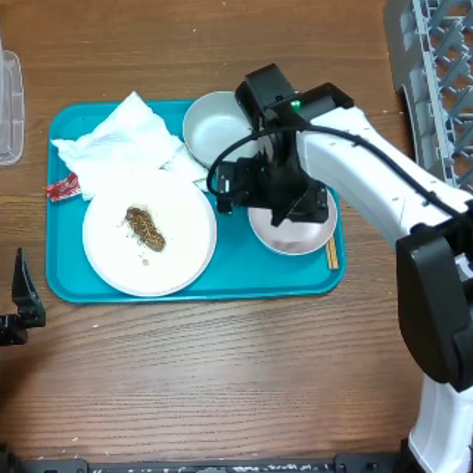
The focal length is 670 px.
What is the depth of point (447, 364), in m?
0.490
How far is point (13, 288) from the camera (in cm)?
70.9
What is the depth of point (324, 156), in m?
0.606
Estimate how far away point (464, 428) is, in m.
0.587
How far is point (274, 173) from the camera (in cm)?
75.0
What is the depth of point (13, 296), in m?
0.700
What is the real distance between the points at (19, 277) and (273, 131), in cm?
30.7
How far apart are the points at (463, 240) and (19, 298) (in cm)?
42.8
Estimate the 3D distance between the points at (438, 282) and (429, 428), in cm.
22.7
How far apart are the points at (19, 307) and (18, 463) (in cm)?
16.5
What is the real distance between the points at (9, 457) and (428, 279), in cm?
47.2
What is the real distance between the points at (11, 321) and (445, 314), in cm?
42.3
